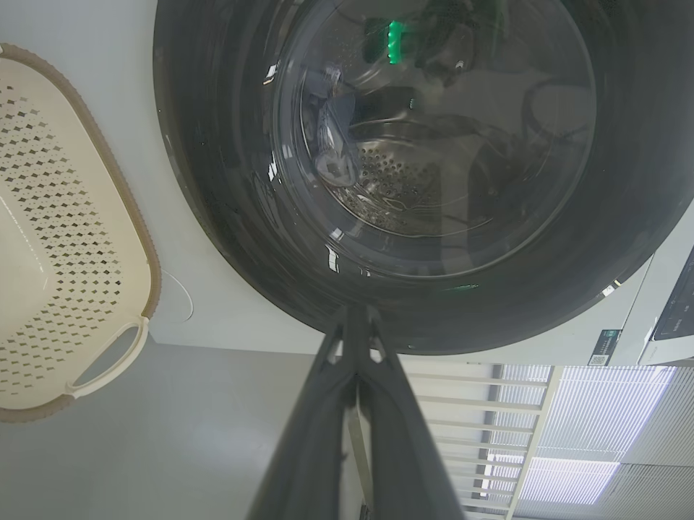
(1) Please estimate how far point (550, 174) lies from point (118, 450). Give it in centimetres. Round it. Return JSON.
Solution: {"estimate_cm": 65}
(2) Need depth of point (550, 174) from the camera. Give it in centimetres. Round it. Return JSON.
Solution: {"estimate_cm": 31}
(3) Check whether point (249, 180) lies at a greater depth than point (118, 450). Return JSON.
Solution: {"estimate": false}
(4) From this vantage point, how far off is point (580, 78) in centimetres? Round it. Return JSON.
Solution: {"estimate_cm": 26}
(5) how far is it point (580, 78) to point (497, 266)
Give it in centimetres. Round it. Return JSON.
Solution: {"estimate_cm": 18}
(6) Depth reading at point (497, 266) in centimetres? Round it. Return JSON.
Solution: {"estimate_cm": 35}
